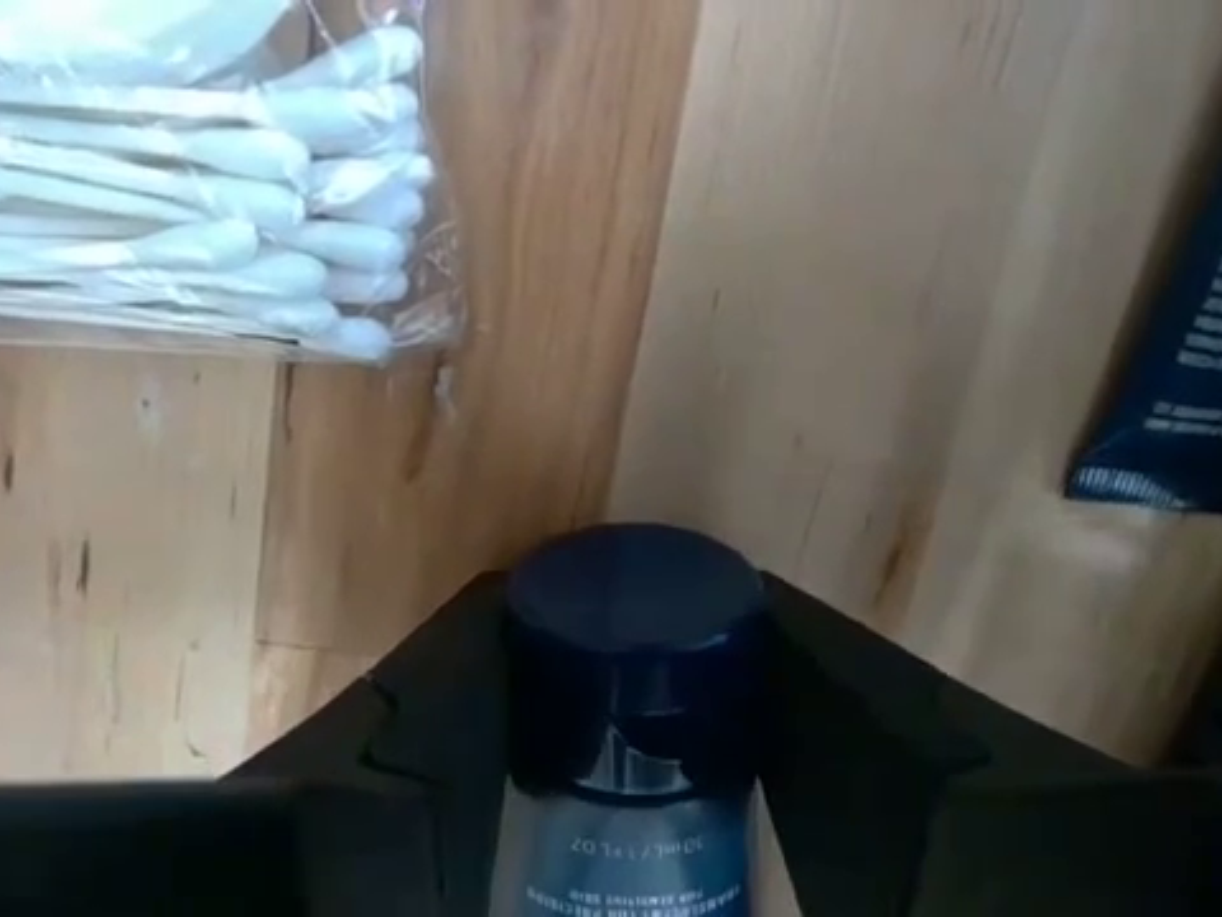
Question: With the gripper camera view in mind, would the dark navy cap seen at (632,599) be narrower than 0.5 in?
[A] Yes
[B] No
Answer: B

Question: Would moving the dark blue packet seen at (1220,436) left or right bring it to the horizontal centre of the image?
[A] right
[B] left
Answer: B

Question: The dark blue packet remains still. In the picture, must the dark navy cap seen at (632,599) travel down or up to get to it?
[A] down
[B] up
Answer: B

Question: Given that the dark navy cap seen at (632,599) won't move, must the dark blue packet go left or right to reach it?
[A] left
[B] right
Answer: A

